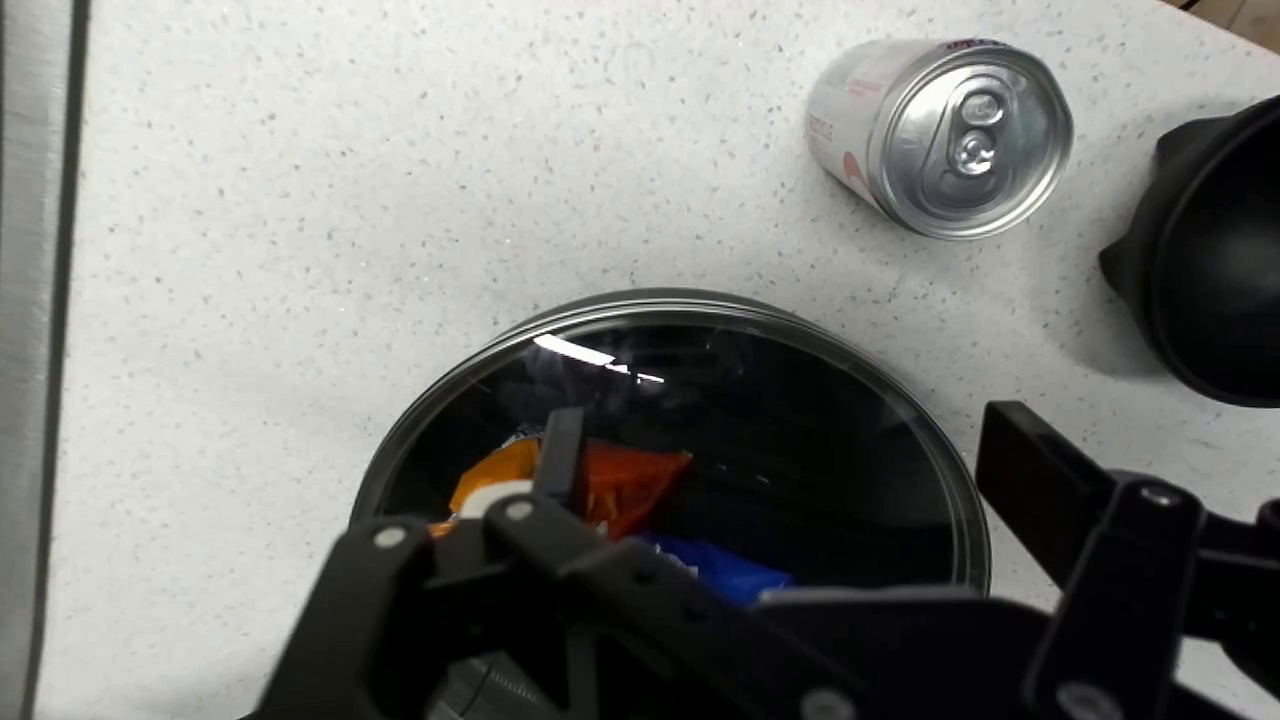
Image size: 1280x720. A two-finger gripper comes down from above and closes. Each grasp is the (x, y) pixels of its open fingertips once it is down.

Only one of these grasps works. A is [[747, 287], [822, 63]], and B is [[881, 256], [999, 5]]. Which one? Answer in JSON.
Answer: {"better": "B", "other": "slips"}

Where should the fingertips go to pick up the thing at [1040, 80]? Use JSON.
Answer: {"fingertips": [[885, 250], [985, 7]]}

